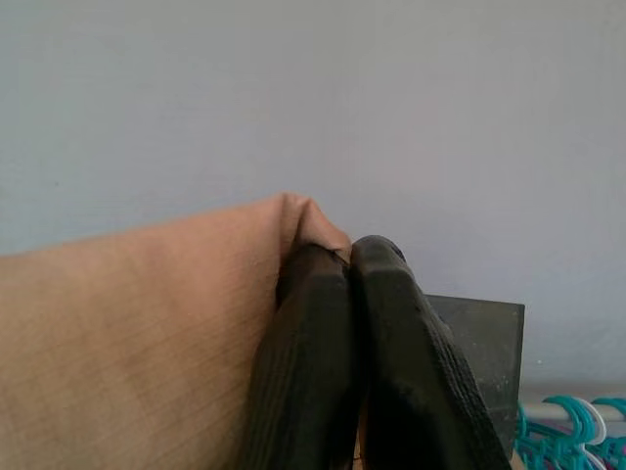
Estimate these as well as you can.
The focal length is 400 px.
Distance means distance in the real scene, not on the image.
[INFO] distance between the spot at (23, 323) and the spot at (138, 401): 2 centimeters
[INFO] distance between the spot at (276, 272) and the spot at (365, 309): 2 centimeters
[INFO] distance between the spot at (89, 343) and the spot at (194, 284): 2 centimeters
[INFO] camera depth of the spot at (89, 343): 7 centimeters
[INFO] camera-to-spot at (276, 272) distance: 8 centimeters
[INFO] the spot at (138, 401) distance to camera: 6 centimeters
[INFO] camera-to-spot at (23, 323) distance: 6 centimeters
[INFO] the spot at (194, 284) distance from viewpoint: 7 centimeters
